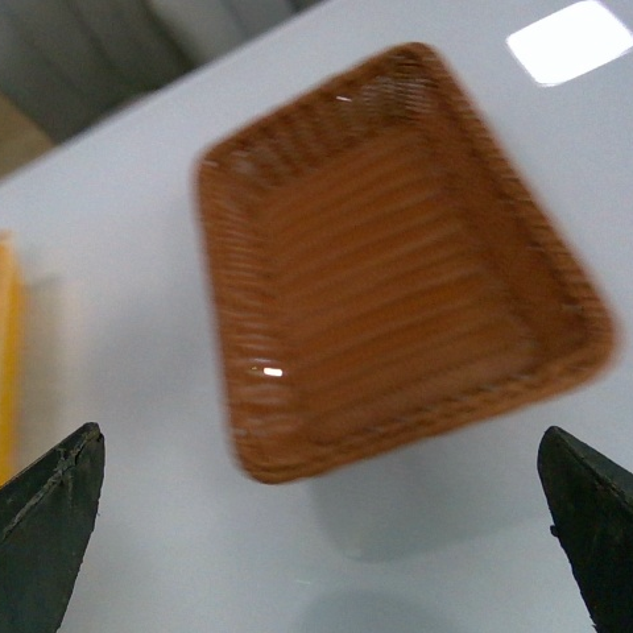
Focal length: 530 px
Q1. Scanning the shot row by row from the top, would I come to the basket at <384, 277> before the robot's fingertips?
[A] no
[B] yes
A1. [B]

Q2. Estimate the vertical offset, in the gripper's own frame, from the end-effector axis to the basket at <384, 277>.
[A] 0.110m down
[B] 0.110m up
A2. [A]

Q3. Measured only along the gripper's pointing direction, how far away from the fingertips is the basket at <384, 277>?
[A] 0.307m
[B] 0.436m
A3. [A]

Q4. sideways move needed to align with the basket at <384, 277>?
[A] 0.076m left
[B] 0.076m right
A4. [B]

